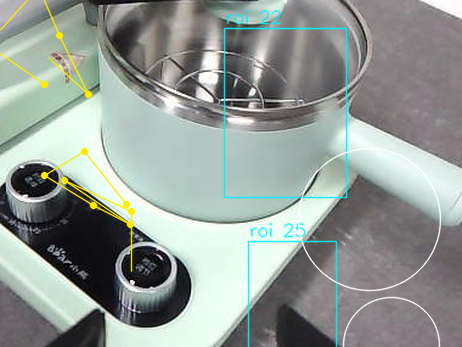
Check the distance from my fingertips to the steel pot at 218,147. 0.173 m, roughly.
